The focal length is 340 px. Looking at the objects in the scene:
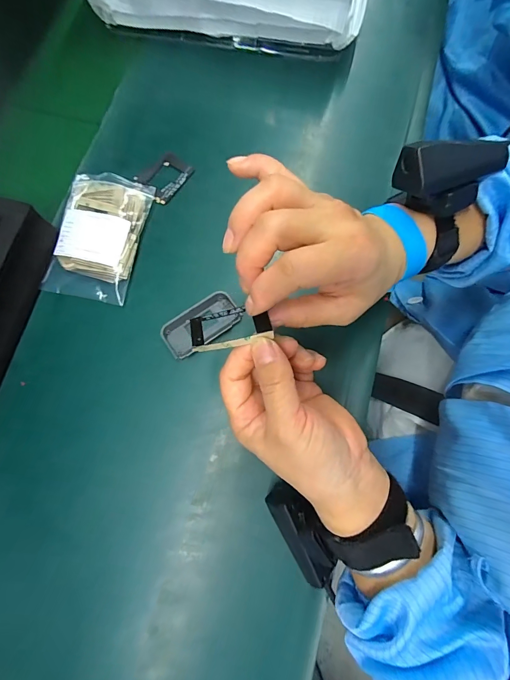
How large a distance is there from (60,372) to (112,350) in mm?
50

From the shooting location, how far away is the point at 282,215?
192 millimetres

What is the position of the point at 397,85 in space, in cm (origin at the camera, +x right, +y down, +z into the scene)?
(17.3, -31.0, 41.4)

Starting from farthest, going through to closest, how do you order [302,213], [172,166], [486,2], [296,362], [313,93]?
[486,2], [313,93], [172,166], [296,362], [302,213]

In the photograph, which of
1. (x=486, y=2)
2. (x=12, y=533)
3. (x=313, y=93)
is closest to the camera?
(x=12, y=533)

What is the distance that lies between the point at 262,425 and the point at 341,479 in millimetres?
60

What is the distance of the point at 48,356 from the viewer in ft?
1.056

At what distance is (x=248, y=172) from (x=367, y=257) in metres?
0.096

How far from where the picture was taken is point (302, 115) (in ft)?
1.359

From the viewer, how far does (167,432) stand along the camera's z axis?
0.312 meters

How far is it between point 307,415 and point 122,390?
19.2 centimetres

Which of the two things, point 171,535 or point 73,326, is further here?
point 73,326

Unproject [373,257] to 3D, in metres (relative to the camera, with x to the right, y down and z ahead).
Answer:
(0.069, -0.048, 0.197)

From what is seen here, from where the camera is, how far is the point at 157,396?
0.321m

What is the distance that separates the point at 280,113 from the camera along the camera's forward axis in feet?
1.378

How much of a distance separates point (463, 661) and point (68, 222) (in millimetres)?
461

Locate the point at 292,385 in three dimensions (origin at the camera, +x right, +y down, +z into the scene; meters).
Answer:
(0.023, 0.028, 0.209)

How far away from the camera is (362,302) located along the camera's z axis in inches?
8.89

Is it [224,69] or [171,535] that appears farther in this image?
[224,69]

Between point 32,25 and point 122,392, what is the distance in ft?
2.964

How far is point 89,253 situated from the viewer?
33.1 centimetres

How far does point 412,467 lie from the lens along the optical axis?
346 mm

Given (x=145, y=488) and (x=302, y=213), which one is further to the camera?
(x=145, y=488)
